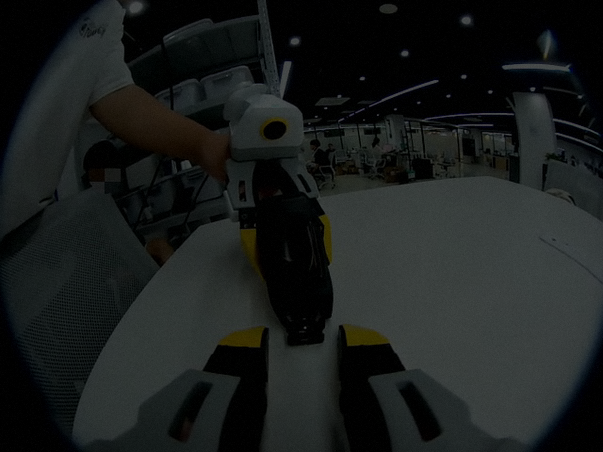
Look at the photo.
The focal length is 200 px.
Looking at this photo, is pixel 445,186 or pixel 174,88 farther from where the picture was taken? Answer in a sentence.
Seen from the camera, of pixel 445,186 and pixel 174,88 the further one is pixel 174,88.
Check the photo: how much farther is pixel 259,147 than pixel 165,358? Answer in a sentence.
Along the depth axis, pixel 259,147 lies beyond pixel 165,358 by 8.0 cm.
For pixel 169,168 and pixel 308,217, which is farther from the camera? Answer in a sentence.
Depth comparison of pixel 169,168 and pixel 308,217: the farther is pixel 169,168.
